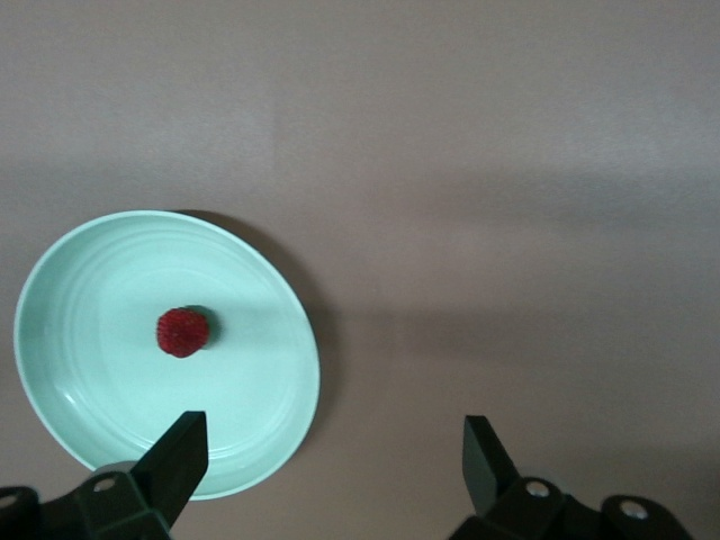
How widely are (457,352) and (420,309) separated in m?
0.04

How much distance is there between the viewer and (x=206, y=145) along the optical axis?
0.880 feet

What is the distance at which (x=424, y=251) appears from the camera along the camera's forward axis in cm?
27.5

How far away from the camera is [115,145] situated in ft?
0.89

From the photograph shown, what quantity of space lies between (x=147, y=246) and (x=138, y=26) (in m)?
0.13

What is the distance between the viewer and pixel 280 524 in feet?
1.08

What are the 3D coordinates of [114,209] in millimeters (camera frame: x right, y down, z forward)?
(-162, -42, 281)

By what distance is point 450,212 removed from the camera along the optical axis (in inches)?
10.57

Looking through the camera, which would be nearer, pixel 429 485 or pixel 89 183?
pixel 89 183

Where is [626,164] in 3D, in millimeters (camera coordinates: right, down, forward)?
(156, -65, 256)

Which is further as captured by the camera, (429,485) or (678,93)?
(429,485)

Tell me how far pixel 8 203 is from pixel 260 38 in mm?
198

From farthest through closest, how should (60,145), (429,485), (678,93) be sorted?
(429,485) > (60,145) > (678,93)

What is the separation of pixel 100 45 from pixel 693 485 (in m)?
0.48

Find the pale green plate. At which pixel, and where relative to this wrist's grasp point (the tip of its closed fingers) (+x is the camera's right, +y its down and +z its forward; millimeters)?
(66, 293), offset (-185, -50, 121)

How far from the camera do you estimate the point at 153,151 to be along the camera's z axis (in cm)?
27.1

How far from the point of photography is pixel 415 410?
301 millimetres

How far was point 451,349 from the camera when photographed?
289 mm
